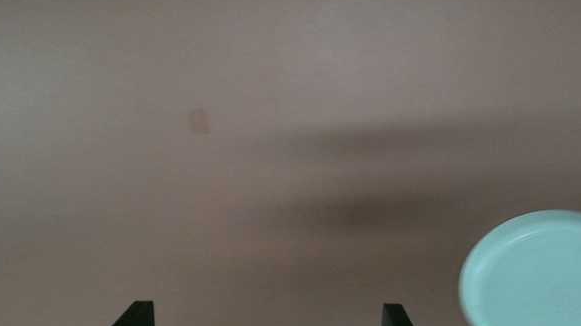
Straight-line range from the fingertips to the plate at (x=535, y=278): 0.38 m.
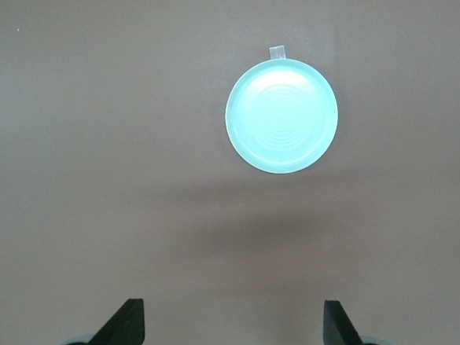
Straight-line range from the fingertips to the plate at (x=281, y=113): 0.40 m.
